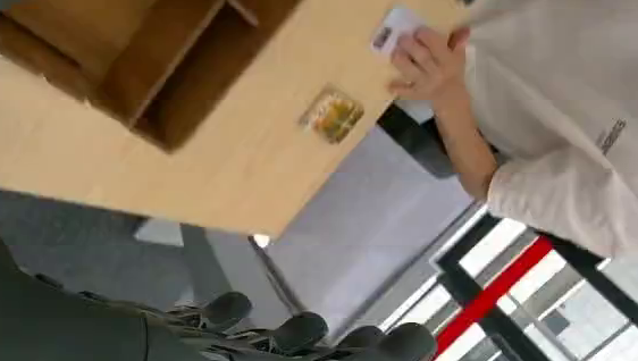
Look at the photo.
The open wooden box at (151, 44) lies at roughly 31cm from the camera.
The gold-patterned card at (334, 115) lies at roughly 61cm from the camera.
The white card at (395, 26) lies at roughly 57cm from the camera.
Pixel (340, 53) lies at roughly 55cm from the camera.
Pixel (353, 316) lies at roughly 348cm from the camera.
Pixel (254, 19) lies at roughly 29cm from the camera.
